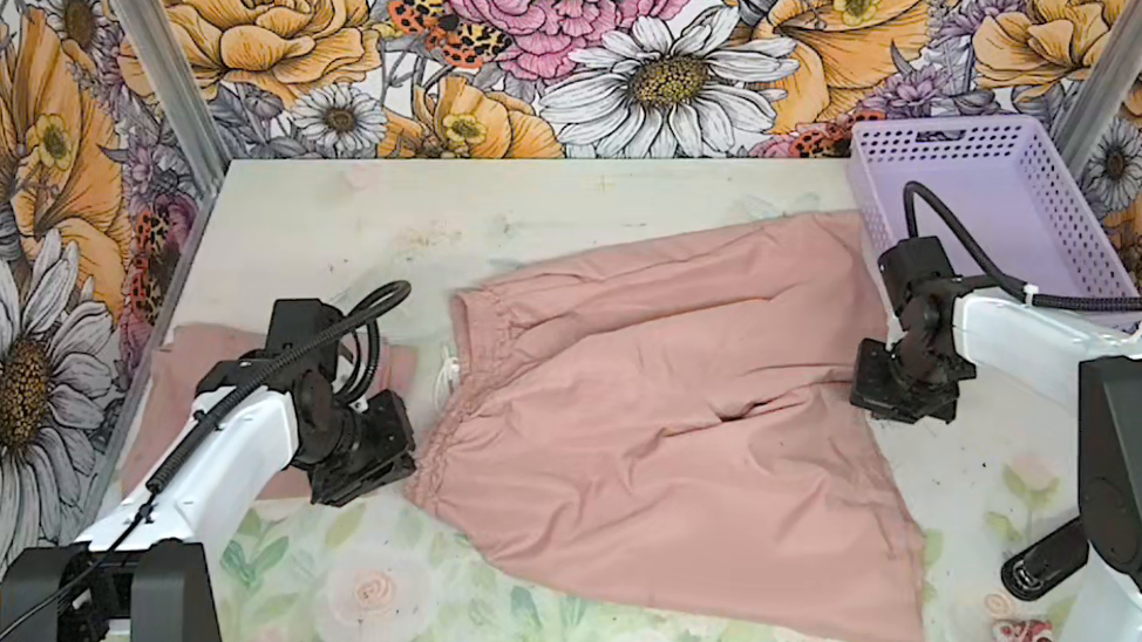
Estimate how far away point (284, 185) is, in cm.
122.6
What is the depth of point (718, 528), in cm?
89.2
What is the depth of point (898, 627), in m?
0.84
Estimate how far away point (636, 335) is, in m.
0.96
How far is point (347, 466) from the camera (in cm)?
76.7
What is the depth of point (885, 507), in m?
0.91
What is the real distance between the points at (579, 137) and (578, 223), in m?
0.14
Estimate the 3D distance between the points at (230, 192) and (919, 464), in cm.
94.1
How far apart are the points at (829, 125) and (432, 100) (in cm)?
54.7
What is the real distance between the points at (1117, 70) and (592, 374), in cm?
78.5
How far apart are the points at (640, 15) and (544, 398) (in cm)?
48.5
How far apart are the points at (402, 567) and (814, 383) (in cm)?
47.1
